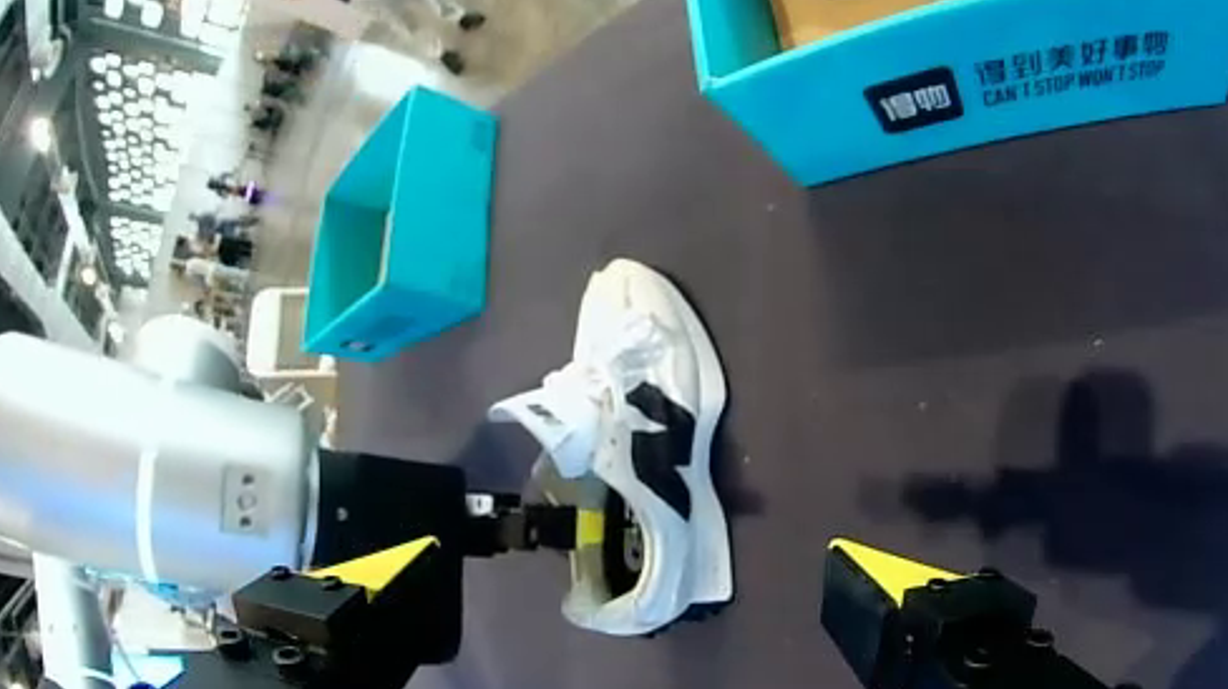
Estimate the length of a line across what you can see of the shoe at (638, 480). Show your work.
Real span: about 23.5 cm
Endpoints: (578, 320), (687, 610)
Apparent span = sqrt((687 - 578)^2 + (610 - 320)^2) = 310 px
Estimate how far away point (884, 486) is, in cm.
31.2
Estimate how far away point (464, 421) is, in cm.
63.1
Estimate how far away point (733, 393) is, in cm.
39.6
